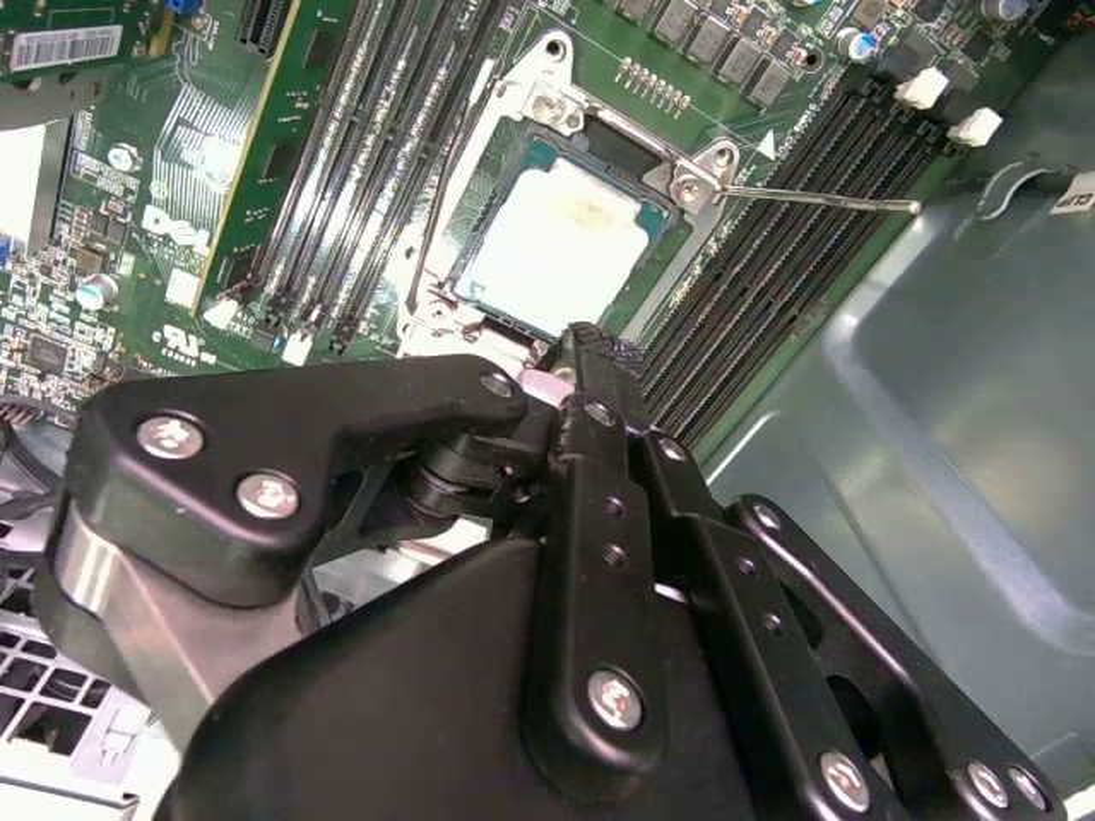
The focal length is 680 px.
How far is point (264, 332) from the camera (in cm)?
20.1
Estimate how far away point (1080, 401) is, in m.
0.143
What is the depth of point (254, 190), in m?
0.173
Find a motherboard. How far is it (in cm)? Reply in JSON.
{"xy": [317, 180], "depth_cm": 19.3}
